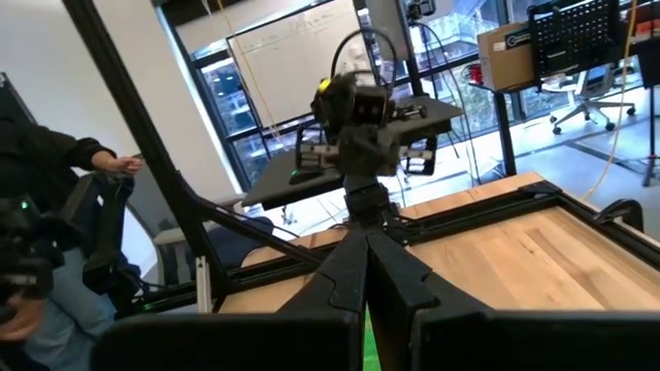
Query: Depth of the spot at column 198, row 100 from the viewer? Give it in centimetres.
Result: ~346.8 centimetres
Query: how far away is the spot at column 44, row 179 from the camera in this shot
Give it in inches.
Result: ~61.3 inches
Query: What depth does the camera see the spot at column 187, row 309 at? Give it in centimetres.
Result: ~74.0 centimetres
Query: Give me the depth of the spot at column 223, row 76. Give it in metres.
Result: ~3.478 metres
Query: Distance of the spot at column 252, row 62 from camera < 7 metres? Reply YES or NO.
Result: YES
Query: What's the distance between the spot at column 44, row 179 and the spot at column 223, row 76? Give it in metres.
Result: ~2.225 metres
